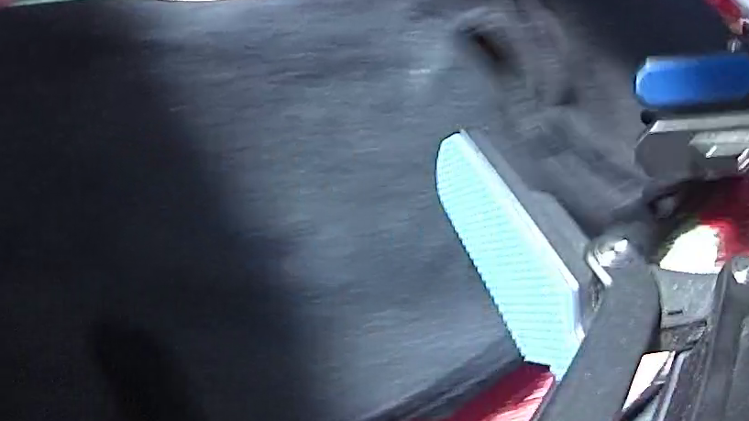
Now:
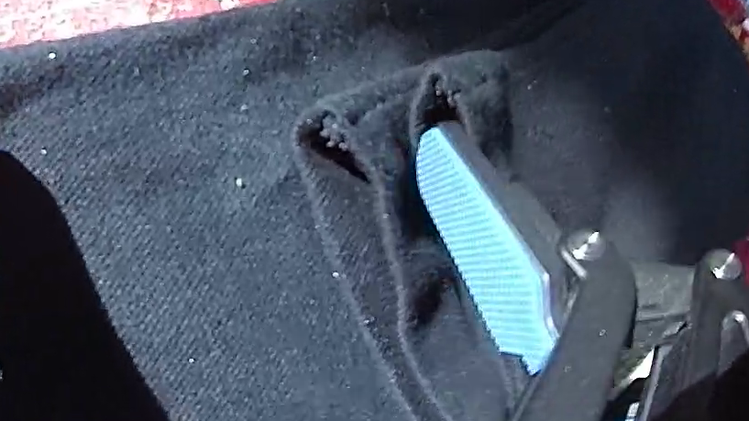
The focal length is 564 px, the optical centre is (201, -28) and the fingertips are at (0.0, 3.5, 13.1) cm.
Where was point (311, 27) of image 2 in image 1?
out of view
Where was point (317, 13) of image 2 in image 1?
out of view
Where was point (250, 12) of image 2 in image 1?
out of view
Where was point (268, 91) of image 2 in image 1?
[423, 26]
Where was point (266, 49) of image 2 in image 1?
[420, 4]
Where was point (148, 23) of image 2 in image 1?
out of view
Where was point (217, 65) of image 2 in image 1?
[396, 9]
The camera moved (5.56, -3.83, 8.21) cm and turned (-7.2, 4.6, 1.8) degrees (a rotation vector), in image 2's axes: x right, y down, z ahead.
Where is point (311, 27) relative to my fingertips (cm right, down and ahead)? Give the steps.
Same point in image 1: out of view, so can't triangulate
Depth ≈ 15.0 cm
Right of the camera = (x - centre x) · depth / focal length = (311 - 201) · 15.0 / 564 = 2.9 cm
Down from the camera = (y - centre y) · depth / focal length = (27 - (-28)) · 15.0 / 564 = 1.5 cm
From the fingertips = (right, down, depth) - fingertips = (2.9, 1.5, 15.0) - (0.0, 3.5, 13.1) = (2.9, -2.0, 1.9) cm
Is that point where the fingertips would close? no
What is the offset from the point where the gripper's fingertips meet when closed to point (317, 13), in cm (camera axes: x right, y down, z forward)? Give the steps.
Same point in image 1: out of view, so can't triangulate
Depth ≈ 15.3 cm
Right of the camera = (x - centre x) · depth / focal length = (317 - 201) · 15.3 / 564 = 3.1 cm
Down from the camera = (y - centre y) · depth / focal length = (13 - (-28)) · 15.3 / 564 = 1.1 cm
From the fingertips = (right, down, depth) - fingertips = (3.1, 1.1, 15.3) - (0.0, 3.5, 13.1) = (3.1, -2.4, 2.2) cm
Is that point where the fingertips would close? no
